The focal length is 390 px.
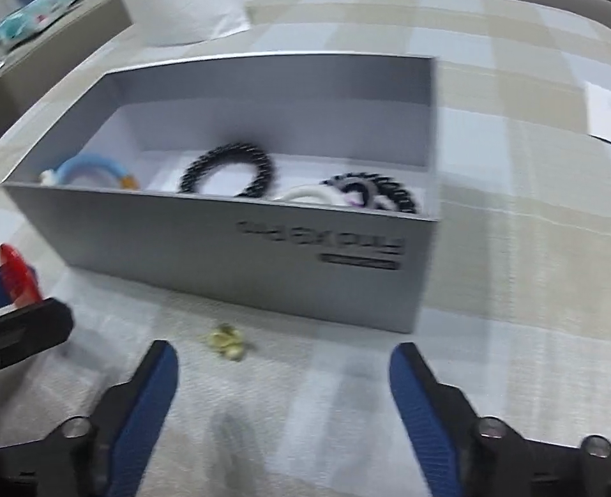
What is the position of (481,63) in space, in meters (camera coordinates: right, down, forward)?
(0.141, -0.146, 0.266)

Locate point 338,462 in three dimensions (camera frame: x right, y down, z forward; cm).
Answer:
(1.1, 7.1, 11.7)

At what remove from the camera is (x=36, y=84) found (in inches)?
15.47

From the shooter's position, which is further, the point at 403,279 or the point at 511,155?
the point at 511,155

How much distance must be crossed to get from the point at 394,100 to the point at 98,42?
52.2 cm

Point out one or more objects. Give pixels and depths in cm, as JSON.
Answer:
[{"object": "small gold trinket", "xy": [227, 342], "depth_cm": 14.3}]

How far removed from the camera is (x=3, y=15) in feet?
4.863

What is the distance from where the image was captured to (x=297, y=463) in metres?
0.118

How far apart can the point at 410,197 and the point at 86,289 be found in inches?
6.28

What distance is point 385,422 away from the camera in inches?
4.87

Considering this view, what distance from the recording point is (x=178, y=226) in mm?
125

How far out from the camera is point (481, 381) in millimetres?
127

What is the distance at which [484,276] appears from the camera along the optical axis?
0.504 ft

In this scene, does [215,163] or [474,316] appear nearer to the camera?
[474,316]

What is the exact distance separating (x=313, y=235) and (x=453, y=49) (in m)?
0.269

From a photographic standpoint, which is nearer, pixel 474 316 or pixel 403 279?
pixel 403 279

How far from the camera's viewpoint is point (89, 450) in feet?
0.213

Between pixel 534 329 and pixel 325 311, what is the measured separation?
85 millimetres
